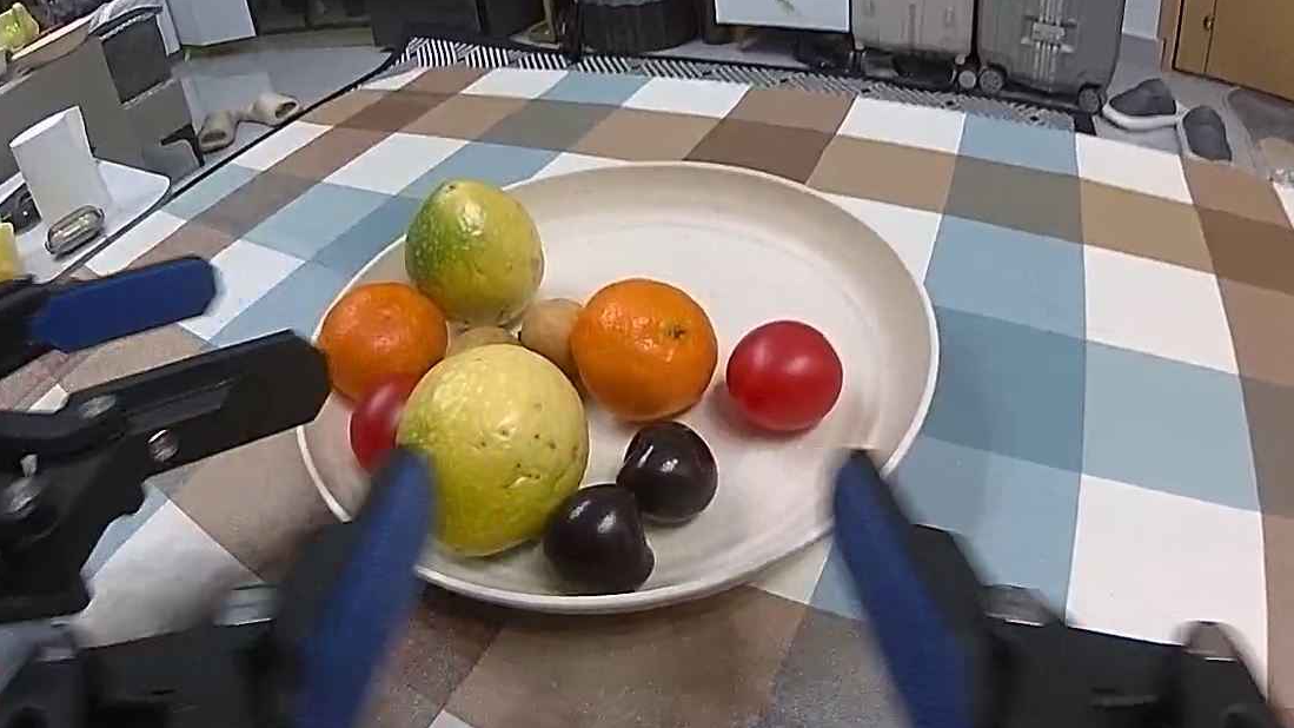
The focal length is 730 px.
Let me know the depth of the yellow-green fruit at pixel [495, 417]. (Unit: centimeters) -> It's roughly 16.5 cm from the lens.
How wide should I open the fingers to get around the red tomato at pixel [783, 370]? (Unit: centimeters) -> It's about 3.1 cm across.
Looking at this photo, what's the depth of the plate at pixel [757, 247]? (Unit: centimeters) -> Roughly 27.5 cm from the viewpoint.
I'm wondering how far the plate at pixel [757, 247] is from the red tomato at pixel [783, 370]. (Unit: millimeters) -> It comes to 89 mm.
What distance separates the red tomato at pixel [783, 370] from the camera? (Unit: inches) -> It's roughly 7.6 in from the lens.
